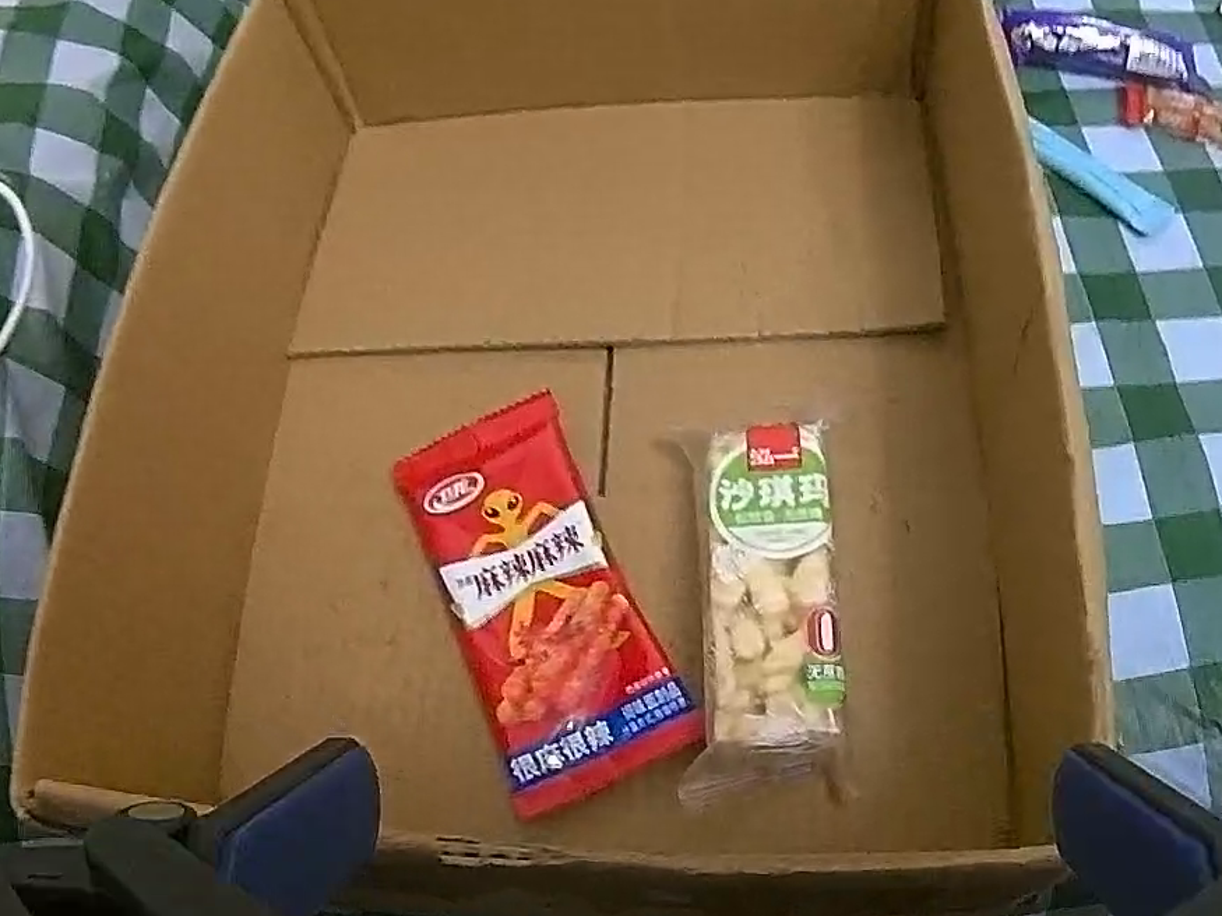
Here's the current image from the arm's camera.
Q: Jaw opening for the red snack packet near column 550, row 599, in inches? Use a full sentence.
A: To grasp the red snack packet near column 550, row 599, the gripper must open about 2.3 inches.
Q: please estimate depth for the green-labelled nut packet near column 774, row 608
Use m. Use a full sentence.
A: Relative to the camera, the green-labelled nut packet near column 774, row 608 sits at a depth of 0.307 meters.
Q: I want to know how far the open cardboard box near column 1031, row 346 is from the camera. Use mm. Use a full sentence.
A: The open cardboard box near column 1031, row 346 sits 280 millimeters from the camera.
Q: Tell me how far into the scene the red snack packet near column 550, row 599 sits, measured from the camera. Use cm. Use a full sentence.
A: The distance from the camera to the red snack packet near column 550, row 599 is 33.4 centimeters.
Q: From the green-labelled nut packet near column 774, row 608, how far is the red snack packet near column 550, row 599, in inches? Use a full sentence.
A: The real-world distance between the green-labelled nut packet near column 774, row 608 and the red snack packet near column 550, row 599 is approximately 3.0 inches.
